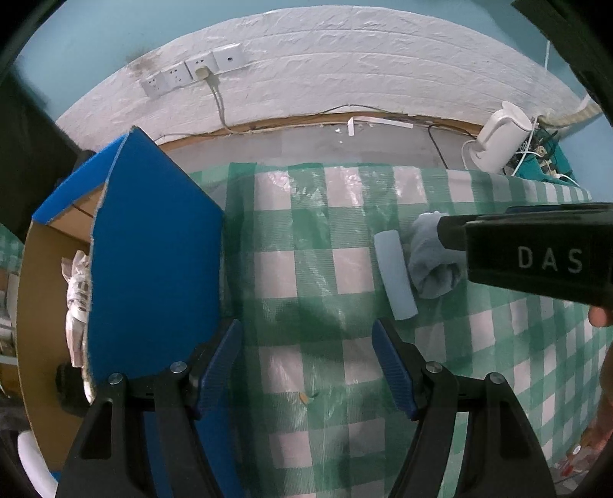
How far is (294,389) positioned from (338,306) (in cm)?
6.9

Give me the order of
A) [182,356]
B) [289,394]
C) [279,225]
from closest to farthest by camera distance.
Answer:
[182,356]
[289,394]
[279,225]

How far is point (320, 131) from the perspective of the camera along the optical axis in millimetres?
676

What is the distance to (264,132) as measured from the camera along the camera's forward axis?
0.696 m

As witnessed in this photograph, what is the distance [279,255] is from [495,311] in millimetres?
206

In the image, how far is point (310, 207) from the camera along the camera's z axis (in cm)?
18.3

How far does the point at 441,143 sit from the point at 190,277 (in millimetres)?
835

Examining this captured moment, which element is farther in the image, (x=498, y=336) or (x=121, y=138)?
(x=498, y=336)

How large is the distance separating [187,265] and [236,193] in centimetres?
8.3

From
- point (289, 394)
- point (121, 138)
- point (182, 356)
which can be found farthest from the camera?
point (289, 394)

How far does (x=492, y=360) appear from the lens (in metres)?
0.151

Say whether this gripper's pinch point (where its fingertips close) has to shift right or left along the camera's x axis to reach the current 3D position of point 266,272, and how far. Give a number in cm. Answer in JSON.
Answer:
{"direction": "left", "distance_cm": 2.7}

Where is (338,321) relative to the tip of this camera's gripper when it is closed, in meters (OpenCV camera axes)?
(0.025, 0.011, 0.035)

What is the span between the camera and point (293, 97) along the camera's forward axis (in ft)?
1.941

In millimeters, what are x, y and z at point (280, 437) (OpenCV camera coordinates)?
(-17, 131, 135)

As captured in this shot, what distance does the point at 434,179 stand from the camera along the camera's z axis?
0.590ft

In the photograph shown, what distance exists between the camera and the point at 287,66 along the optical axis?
1.573ft

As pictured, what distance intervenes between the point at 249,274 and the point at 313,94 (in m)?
0.654

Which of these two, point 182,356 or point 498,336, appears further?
point 498,336

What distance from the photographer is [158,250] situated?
106 millimetres

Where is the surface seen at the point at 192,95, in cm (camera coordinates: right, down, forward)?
(-34.2, -50.0, 53.3)

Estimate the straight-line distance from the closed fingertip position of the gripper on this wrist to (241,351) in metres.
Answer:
0.057

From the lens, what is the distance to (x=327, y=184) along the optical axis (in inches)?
7.25

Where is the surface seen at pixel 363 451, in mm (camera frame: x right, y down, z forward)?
(47, 153, 135)

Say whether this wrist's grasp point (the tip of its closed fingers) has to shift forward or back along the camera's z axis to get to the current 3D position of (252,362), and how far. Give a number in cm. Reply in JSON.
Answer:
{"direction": "forward", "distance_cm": 1.9}

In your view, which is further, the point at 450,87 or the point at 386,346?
the point at 450,87

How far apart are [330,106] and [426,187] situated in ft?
2.009
